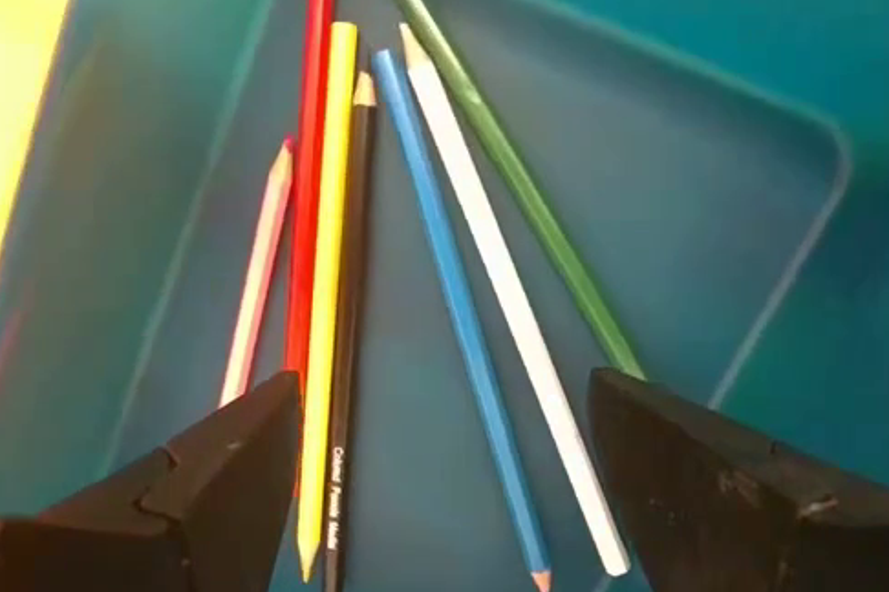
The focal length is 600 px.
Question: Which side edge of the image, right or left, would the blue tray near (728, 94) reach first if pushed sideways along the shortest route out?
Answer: right

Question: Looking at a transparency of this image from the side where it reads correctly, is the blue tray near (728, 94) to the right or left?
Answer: right

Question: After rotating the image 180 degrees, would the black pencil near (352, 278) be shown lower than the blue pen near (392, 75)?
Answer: no

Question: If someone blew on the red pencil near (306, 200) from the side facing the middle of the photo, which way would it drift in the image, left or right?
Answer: left

